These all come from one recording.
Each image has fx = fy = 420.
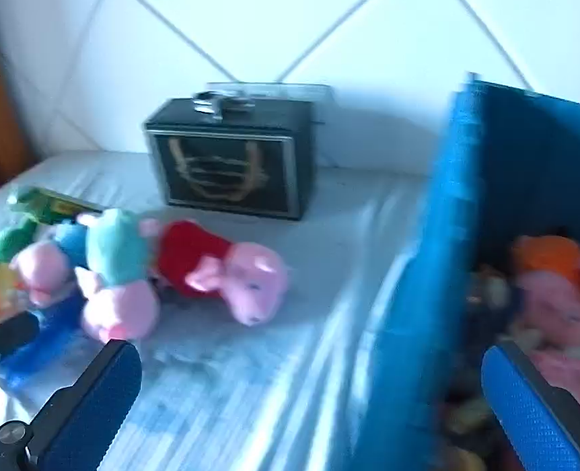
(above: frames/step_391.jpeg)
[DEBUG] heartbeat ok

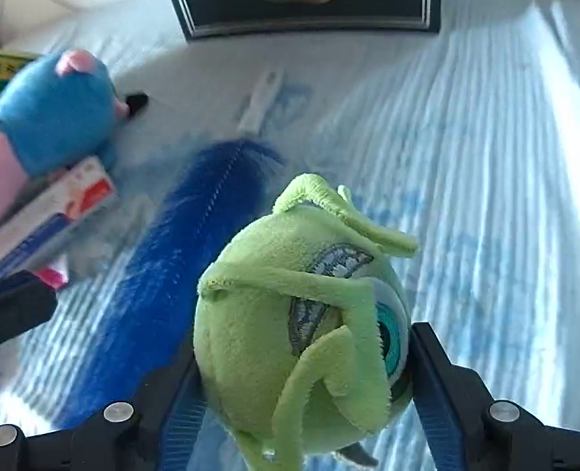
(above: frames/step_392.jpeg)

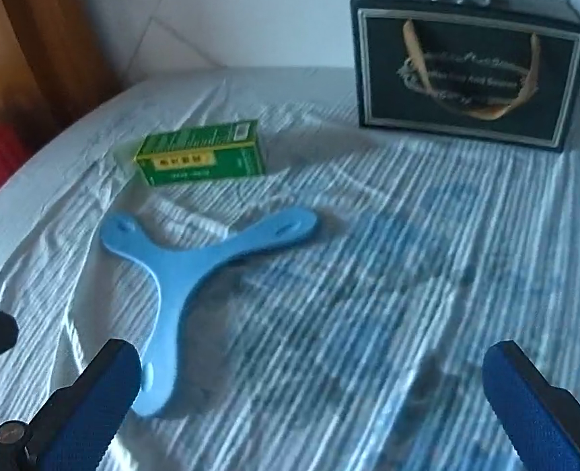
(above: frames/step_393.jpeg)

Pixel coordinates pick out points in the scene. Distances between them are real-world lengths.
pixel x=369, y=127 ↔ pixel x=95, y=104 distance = 59.1 cm.
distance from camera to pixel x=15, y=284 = 44.4 cm.
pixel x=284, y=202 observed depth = 44.9 cm.
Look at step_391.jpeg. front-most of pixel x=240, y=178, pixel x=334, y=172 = Pixel x=240, y=178.
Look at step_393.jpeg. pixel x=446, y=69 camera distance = 41.8 cm.
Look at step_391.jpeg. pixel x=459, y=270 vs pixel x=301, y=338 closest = Pixel x=459, y=270.
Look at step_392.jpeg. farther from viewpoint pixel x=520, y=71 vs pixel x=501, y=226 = Pixel x=520, y=71.
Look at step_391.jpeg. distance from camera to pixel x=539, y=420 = 7.5 cm.
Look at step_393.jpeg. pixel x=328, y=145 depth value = 51.1 cm.
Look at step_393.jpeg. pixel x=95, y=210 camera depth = 50.9 cm.
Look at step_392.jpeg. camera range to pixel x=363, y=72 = 33.7 cm.
